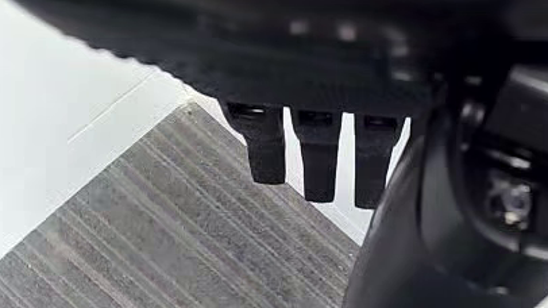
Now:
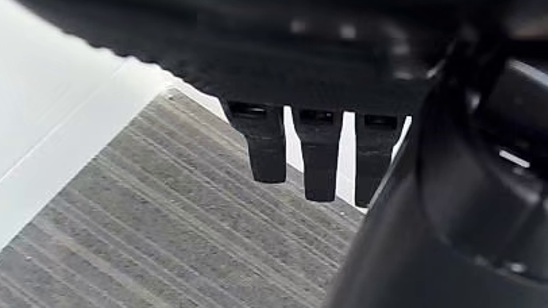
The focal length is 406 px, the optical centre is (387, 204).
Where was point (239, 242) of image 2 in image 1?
[242, 274]
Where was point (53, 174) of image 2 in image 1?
[62, 186]
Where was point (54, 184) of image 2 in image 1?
[63, 194]
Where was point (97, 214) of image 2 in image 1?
[103, 229]
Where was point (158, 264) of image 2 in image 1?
[159, 288]
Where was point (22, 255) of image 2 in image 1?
[24, 264]
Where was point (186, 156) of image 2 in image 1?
[199, 176]
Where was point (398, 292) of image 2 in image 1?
on the gripper
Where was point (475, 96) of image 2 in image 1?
on the gripper
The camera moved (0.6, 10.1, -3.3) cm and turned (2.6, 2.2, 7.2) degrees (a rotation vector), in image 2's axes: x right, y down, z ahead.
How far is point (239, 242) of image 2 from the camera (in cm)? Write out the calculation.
Match in image 1: (242, 274)
Lens distortion: small
Corrected for the turn = (242, 274) rotated by (-2.6, -2.2, -7.2) degrees = (234, 313)
Shift in y = 313 − 242 = 71 px
Pixels from centre = 313 − 204 = 109 px
Depth = (focal length × move down − pixels from centre × move ahead) ÷ shift = (406 × 10.1 − 109 × (-3.3)) ÷ 71 = (4100.6 − (-359.7)) ÷ 71 = 4460.3 ÷ 71 = 62.8 cm
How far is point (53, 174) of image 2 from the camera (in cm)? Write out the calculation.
Match in image 1: (62, 186)
Lens distortion: small
Corrected for the turn = (62, 186) rotated by (-2.6, -2.2, -7.2) degrees = (37, 247)
Shift in y = 247 − 174 = 73 px
Pixels from centre = 247 − 204 = 43 px
Depth = (focal length × move down − pixels from centre × move ahead) ÷ shift = (406 × 10.1 − 43 × (-3.3)) ÷ 73 = (4100.6 − (-141.9)) ÷ 73 = 4242.5 ÷ 73 = 58.1 cm
